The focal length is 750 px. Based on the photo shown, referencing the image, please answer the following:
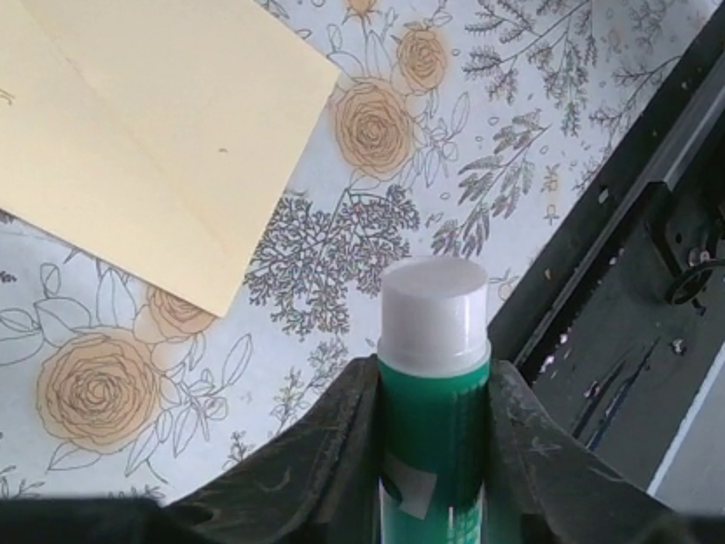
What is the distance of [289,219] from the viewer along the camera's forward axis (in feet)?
0.973

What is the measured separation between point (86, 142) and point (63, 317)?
57 millimetres

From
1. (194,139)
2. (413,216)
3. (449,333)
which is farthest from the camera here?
(413,216)

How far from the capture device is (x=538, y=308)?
15.00 inches

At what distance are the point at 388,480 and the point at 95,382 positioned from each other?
0.155 m

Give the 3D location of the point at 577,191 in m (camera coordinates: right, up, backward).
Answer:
(0.114, 0.043, -0.390)

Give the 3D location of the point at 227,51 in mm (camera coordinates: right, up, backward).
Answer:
(-48, 80, -279)

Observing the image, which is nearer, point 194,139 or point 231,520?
point 231,520

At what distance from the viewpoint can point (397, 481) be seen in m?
0.133

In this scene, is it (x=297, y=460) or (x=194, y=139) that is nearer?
(x=297, y=460)

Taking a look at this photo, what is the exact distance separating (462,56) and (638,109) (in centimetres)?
13.5

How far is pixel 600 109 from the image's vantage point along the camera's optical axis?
0.399 meters

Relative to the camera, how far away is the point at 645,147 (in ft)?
1.407

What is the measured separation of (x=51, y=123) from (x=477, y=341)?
18.1 centimetres

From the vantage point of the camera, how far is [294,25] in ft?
0.970

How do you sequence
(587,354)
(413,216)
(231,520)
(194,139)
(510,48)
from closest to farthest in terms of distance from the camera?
(231,520)
(194,139)
(413,216)
(510,48)
(587,354)

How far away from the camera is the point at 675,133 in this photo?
44.0 cm

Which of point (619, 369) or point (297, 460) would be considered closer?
point (297, 460)

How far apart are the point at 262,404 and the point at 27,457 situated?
81mm

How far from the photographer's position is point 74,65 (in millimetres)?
251

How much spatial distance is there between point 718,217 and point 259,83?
30.7 cm

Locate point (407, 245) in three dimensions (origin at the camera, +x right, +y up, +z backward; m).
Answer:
(0.021, 0.011, -0.329)

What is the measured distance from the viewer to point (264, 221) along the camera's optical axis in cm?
28.8
